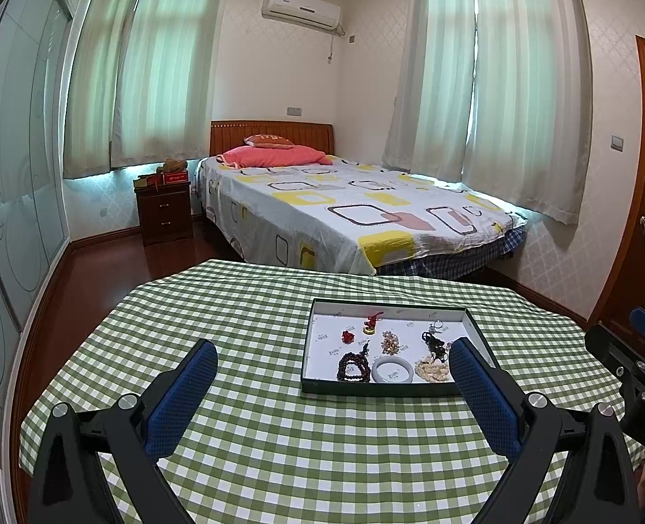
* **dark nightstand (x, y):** 163,212
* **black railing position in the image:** No black railing visible.
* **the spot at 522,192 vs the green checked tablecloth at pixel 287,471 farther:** spot at 522,192
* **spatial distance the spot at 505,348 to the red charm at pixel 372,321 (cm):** 29.3
